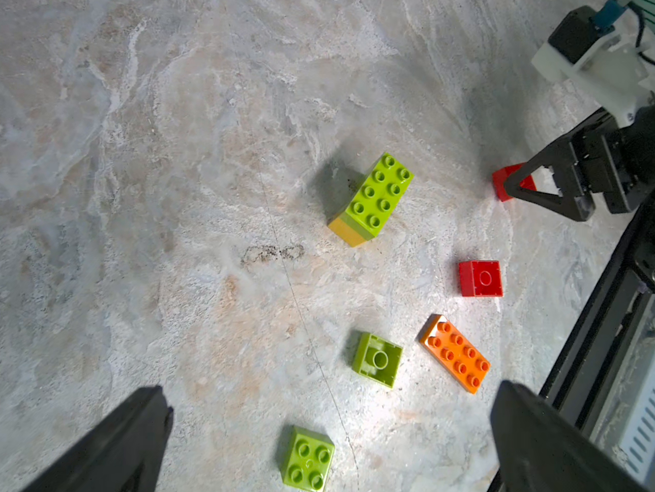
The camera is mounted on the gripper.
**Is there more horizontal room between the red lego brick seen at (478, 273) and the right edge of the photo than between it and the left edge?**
no

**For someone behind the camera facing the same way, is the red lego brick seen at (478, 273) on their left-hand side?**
no

